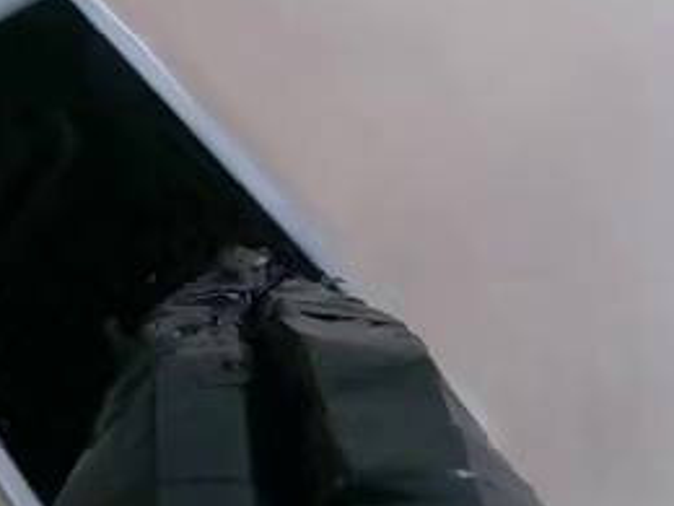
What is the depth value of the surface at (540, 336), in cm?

Roughly 16.1 cm

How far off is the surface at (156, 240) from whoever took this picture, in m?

Roughly 0.153 m

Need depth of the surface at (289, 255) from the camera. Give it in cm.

Roughly 15.4 cm

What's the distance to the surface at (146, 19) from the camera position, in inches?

Roughly 6.9 in

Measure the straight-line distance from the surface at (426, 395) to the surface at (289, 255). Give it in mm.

Roughly 83 mm

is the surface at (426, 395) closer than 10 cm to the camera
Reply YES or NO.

YES

